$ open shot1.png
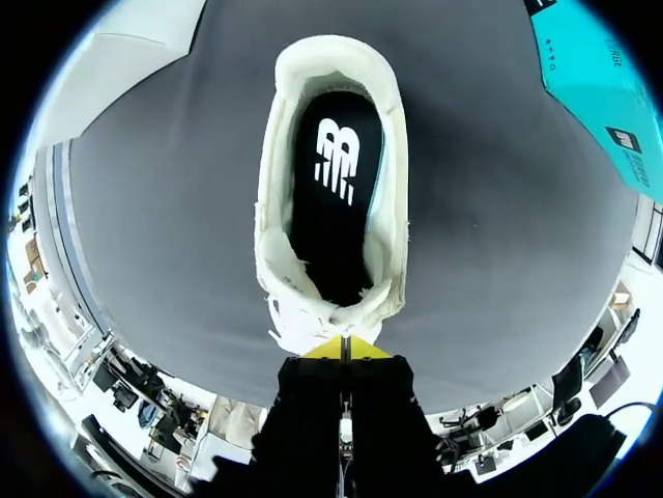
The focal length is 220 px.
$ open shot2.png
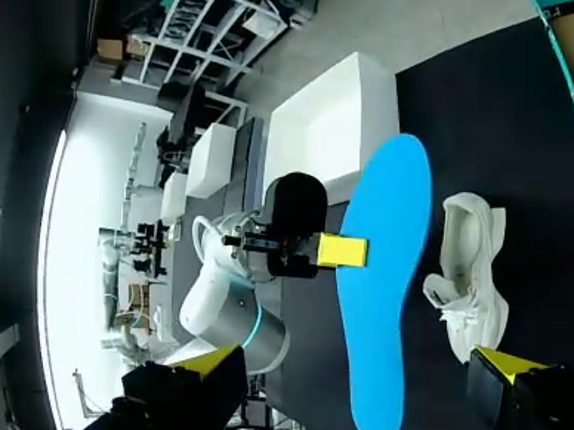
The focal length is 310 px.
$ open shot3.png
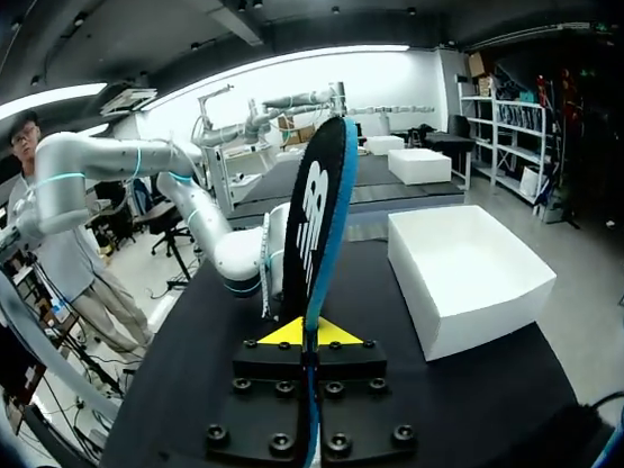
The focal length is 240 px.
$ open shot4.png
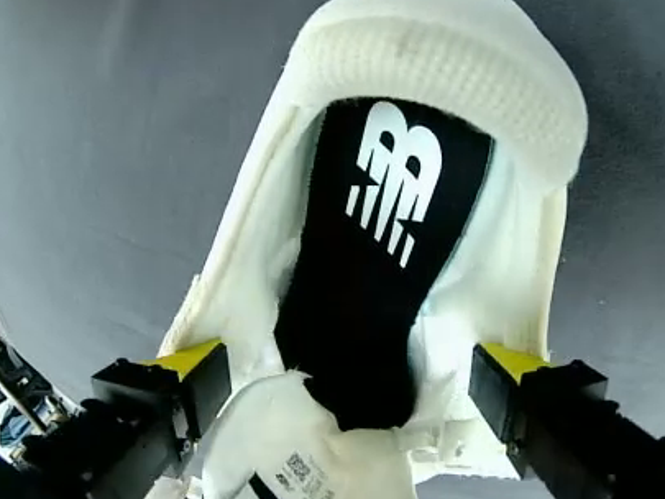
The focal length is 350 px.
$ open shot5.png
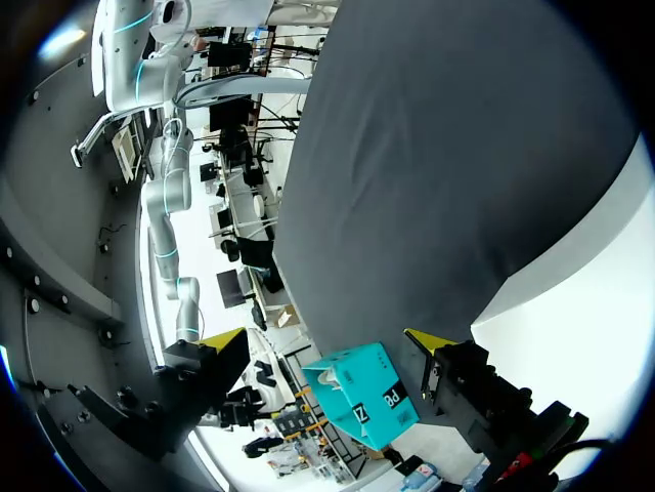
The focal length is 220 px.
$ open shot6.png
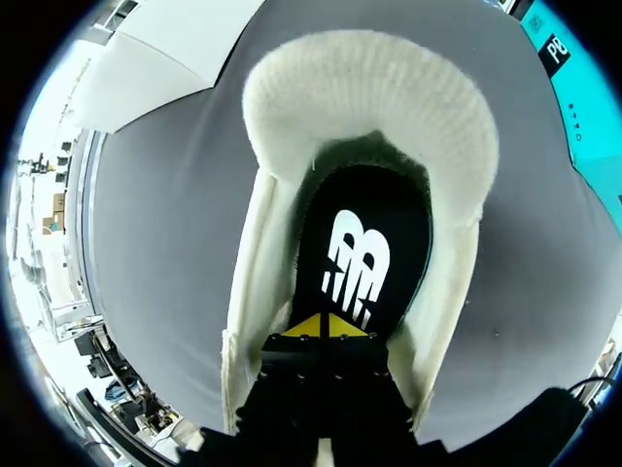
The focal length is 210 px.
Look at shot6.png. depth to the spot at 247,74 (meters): 0.14
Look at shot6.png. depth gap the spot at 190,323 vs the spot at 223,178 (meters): 0.03
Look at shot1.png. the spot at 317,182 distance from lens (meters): 0.15
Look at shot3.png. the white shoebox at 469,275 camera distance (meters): 0.54
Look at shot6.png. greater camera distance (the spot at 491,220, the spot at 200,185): spot at 200,185
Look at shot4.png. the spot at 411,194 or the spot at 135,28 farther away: spot at 135,28
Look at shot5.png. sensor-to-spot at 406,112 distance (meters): 0.30
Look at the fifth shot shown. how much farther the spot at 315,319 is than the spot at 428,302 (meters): 0.57
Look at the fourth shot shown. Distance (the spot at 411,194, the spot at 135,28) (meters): 0.18
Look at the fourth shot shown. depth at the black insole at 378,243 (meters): 0.13
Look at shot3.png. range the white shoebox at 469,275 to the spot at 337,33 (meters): 4.68
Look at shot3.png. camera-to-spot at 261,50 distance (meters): 3.49
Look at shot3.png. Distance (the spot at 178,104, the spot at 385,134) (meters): 4.29
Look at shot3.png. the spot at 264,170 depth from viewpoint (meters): 4.19
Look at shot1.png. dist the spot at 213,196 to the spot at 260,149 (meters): 0.07
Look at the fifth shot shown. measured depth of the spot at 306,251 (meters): 0.83
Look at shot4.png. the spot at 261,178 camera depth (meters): 0.09
